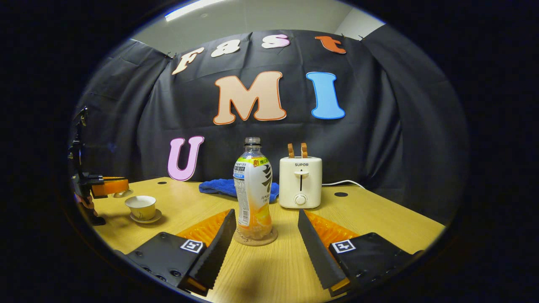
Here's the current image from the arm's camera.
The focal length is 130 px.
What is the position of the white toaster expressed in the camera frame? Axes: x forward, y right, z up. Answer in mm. (361, 84, -46)
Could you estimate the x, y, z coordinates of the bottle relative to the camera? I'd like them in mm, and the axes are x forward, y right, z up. (192, -23, -35)
